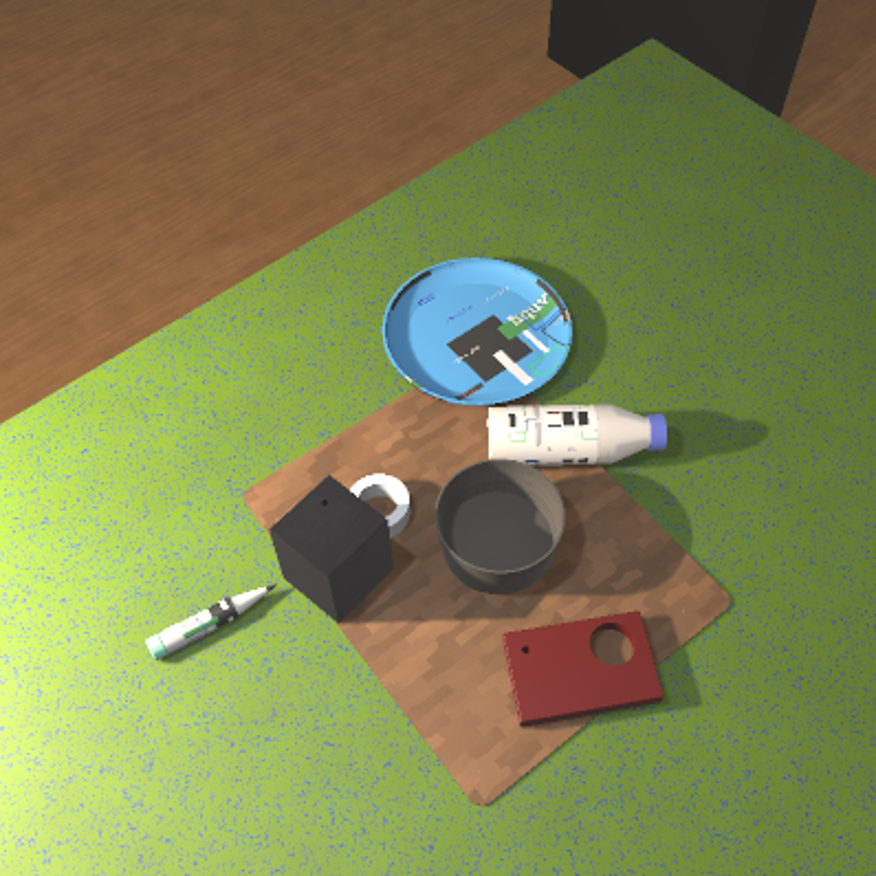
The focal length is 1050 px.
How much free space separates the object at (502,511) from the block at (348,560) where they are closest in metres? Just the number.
0.035
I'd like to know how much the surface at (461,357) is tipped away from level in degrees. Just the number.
0
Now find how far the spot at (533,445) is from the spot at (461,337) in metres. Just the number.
0.156
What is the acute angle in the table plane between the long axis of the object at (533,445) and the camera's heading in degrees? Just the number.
90
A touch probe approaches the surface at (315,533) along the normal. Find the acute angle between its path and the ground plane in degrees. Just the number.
90
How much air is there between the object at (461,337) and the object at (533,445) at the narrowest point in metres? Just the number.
0.016
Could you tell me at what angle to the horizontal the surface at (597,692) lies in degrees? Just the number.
0
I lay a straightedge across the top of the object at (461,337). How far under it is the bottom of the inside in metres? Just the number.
0.013
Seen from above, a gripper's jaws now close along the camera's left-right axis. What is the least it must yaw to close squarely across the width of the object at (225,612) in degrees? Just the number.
61
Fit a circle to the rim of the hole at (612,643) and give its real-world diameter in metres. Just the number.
0.034
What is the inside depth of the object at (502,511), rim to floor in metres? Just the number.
0.040
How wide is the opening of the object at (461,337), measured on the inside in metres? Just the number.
0.164
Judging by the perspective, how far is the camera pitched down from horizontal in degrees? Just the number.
56
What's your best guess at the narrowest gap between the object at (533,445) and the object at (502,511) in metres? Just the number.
0.013
